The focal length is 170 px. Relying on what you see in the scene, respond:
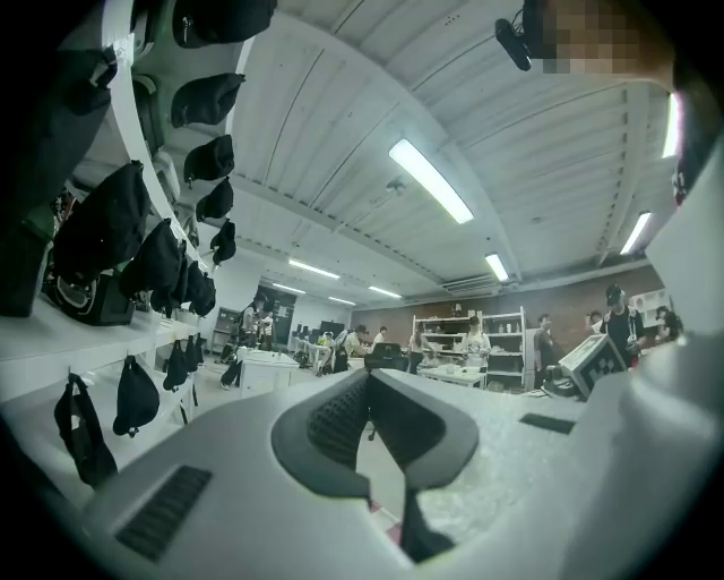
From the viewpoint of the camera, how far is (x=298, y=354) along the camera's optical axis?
4.252 meters

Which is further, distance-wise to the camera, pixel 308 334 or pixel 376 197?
pixel 308 334

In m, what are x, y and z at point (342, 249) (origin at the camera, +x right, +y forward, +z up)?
(-0.426, 3.400, 0.753)

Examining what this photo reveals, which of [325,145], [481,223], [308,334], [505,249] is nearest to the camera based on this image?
[325,145]

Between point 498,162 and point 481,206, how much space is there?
0.521 metres

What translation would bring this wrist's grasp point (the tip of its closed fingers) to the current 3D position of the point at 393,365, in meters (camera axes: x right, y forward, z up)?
(0.319, 1.646, -0.806)

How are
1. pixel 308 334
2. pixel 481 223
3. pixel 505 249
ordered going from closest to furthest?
pixel 481 223
pixel 505 249
pixel 308 334

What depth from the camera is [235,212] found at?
243.8cm

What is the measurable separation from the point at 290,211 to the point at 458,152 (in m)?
2.098

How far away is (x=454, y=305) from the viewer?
4276 mm

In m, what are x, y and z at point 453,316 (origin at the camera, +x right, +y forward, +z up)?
(2.370, 4.171, -0.787)

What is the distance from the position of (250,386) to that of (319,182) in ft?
10.136

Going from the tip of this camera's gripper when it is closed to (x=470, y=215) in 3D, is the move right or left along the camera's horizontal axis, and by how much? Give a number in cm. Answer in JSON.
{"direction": "right", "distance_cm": 114.2}

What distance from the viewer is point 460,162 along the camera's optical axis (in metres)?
1.196

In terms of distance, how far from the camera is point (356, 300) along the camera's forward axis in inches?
182.95

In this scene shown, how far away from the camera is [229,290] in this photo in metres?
3.294

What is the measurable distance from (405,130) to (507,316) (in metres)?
4.019

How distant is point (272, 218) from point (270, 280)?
1835 mm

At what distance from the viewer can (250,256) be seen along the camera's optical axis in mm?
3588

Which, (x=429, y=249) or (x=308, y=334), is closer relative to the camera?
(x=429, y=249)

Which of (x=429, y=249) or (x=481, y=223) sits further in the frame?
(x=429, y=249)

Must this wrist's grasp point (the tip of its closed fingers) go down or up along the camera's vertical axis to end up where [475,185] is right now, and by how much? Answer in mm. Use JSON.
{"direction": "up", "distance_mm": 1066}

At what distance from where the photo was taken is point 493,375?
2940 mm

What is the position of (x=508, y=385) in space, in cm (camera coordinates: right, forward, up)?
(306.0, 265.1, -208.7)

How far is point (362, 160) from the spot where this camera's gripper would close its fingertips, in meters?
1.992

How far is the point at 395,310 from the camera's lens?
4.889 m

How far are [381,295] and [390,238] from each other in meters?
2.214
